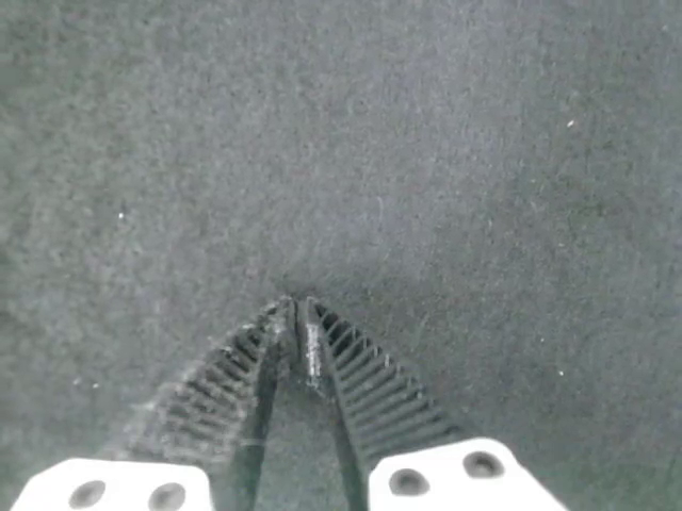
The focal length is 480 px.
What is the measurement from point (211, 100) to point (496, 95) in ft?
0.238

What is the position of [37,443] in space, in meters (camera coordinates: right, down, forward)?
(-0.073, 0.048, 0.119)

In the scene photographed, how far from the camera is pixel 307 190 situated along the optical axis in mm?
123

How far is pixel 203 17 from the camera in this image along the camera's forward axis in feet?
0.380

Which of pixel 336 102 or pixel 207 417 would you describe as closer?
pixel 207 417

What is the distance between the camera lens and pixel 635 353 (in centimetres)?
13.9

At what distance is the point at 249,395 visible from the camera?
90 millimetres

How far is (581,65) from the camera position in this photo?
5.08 inches

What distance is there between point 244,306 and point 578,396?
9.7 centimetres

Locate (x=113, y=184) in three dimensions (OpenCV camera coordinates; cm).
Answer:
(-5.3, -1.5, 11.7)

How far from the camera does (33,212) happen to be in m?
0.115

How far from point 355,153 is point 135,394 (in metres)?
0.082

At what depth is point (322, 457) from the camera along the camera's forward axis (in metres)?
0.129

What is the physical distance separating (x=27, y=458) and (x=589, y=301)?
0.152 meters

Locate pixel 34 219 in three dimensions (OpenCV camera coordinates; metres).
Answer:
(-0.071, -0.007, 0.115)

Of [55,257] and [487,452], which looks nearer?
[487,452]

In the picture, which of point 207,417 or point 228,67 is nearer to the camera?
point 207,417

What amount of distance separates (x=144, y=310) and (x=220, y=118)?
51mm

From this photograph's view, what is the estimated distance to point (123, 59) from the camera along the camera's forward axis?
114mm

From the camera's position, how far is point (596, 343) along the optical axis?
0.137 metres

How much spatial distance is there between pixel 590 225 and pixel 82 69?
13.5cm
